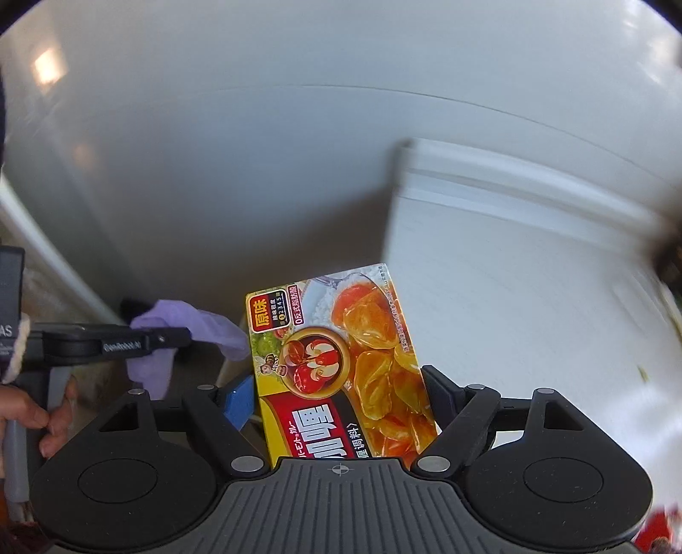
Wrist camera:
Q1. how far is it point (x=409, y=252) to the curry box seen at (x=337, y=367)
Measure in cm. Answer in JSON.
A1. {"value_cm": 18.5}

Q2. how far is it point (x=407, y=367) to point (x=291, y=437)
Measure in cm. Answer in JSON.
A2. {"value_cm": 5.0}

Q3. how far is it point (x=210, y=149) to point (x=278, y=186)
Measure in cm. Answer in JSON.
A3. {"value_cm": 10.5}

Q4. how far is it point (x=302, y=196) to point (x=169, y=204)
Measure in cm. Answer in JSON.
A4. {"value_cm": 24.6}

Q5. Check whether the distance from the camera to the curry box seen at (x=337, y=367) is below 20 cm. Answer in JSON.
A5. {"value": true}

Q6. For point (x=302, y=196) and point (x=169, y=204), whose distance to the camera is larger? Answer in JSON.
A6. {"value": "point (x=169, y=204)"}

Q7. Camera-to-point (x=407, y=367) range (cm)? Answer in JSON.
A7. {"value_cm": 11.6}

Q8. Is point (x=291, y=437) out past 5 cm from the camera? Answer in JSON.
A8. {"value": true}

